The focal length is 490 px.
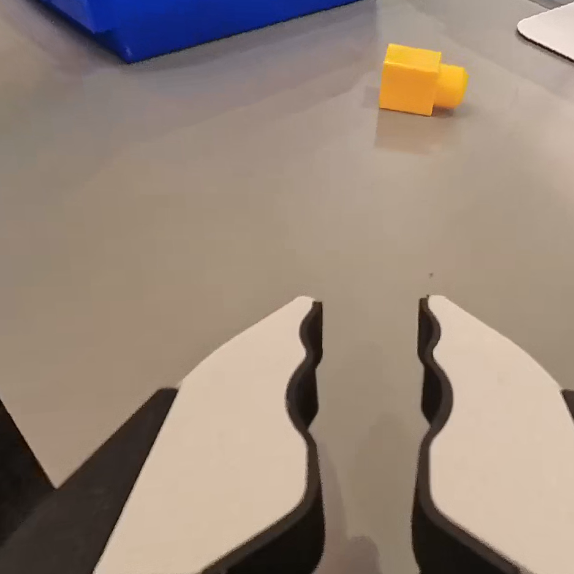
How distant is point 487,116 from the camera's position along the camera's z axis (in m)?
0.359

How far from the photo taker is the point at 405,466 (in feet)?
0.584

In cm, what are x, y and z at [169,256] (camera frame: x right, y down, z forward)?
(-5.4, -1.2, 26.2)

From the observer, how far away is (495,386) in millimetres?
87

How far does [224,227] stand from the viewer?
27.7 centimetres

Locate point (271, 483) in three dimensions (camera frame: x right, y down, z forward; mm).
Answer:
(-2, 30, 73)

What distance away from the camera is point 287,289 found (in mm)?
244

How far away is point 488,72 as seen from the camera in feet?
1.335

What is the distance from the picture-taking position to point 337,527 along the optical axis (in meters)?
0.164

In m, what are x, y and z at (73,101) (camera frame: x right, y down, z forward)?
(-0.130, -0.115, 0.364)

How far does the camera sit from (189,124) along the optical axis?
0.346 metres

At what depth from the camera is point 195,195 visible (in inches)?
11.63
